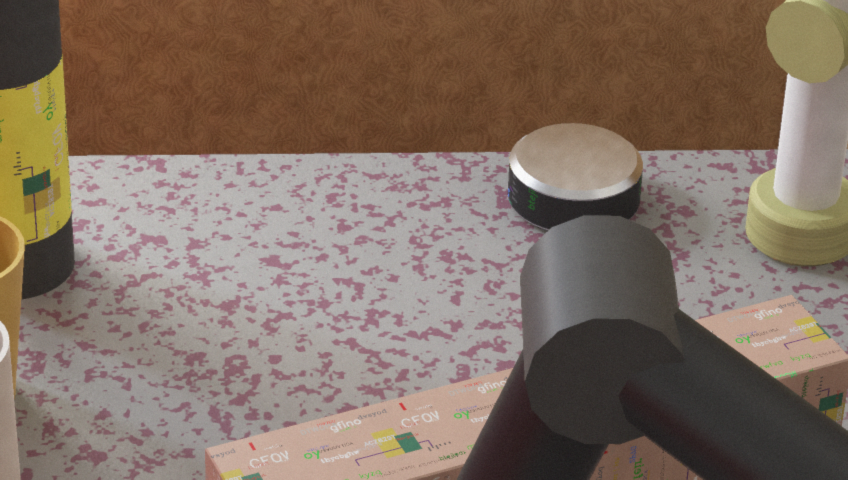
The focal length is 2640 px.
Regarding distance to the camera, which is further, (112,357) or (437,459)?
(112,357)

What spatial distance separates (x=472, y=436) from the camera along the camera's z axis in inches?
48.03

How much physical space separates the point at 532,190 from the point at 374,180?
115 mm

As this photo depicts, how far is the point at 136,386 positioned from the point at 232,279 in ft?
0.385

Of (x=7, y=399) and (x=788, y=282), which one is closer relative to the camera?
(x=7, y=399)

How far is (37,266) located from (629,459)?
0.483m

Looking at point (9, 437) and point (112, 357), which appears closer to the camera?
point (9, 437)

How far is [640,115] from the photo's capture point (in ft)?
6.345

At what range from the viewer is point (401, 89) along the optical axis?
1.909 metres

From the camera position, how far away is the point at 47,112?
1.538 m

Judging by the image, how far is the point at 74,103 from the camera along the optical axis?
1.901 metres

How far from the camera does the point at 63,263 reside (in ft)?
5.272

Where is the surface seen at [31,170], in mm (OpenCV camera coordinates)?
(-230, -41, 1550)

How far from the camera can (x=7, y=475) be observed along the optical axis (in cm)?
140.7

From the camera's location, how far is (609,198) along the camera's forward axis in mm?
1652

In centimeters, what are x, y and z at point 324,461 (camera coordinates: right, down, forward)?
(-4.5, 10.1, 120.3)

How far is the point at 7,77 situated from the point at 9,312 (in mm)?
140

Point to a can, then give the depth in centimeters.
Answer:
(573, 175), 166.1 centimeters
